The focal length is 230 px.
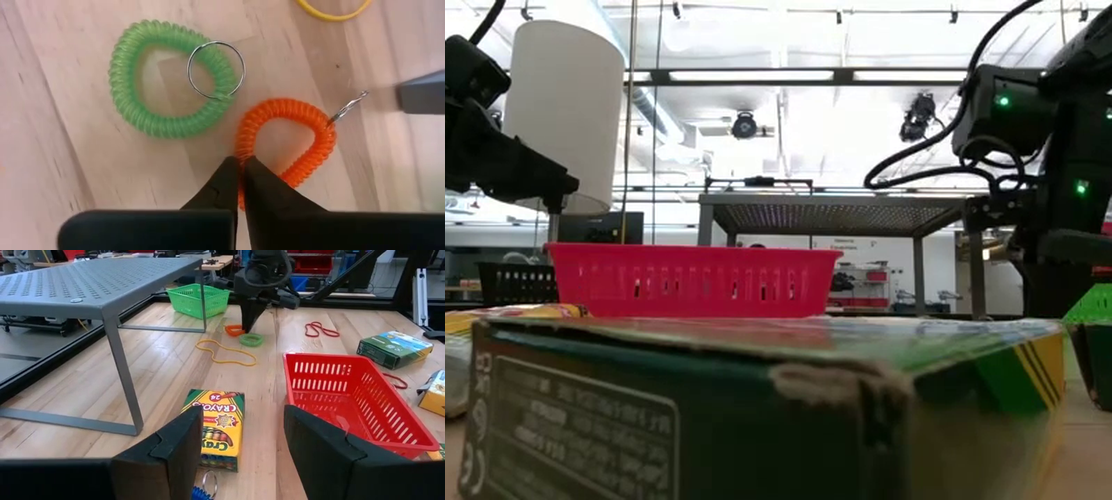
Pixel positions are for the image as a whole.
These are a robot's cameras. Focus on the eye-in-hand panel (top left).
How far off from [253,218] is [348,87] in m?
0.073

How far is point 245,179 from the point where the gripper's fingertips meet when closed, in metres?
0.022

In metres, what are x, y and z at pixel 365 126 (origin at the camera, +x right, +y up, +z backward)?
(0.069, 0.000, -0.107)

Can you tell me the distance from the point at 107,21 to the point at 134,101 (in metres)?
0.032

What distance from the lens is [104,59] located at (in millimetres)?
88

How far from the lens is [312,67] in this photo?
0.100 meters

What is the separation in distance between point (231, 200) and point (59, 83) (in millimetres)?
79

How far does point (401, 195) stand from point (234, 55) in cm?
11.1

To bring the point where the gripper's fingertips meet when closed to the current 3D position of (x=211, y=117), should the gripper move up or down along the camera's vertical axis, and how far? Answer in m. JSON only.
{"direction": "up", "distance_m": 0.022}

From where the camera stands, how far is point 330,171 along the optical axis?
108 millimetres

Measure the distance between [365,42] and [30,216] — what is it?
16.2 centimetres

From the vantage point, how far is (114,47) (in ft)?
0.288

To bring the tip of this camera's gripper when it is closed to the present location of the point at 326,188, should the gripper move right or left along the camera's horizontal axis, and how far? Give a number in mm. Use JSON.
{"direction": "right", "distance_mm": 41}

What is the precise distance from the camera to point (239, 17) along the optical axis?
93 millimetres

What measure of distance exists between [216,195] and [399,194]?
107mm

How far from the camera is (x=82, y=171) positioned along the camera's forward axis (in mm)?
92

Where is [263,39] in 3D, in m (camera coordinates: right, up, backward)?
(0.018, 0.037, -0.095)

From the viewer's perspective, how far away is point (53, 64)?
3.37 inches

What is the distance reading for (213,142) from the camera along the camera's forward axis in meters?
0.098

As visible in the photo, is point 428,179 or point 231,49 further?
point 428,179

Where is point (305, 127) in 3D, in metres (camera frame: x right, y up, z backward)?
(0.040, 0.000, -0.104)

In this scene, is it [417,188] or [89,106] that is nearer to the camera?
[89,106]

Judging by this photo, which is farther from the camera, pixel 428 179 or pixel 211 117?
pixel 428 179

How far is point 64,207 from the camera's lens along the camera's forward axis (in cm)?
9.3

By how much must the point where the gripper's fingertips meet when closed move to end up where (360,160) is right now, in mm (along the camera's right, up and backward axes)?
(58, 2, 0)
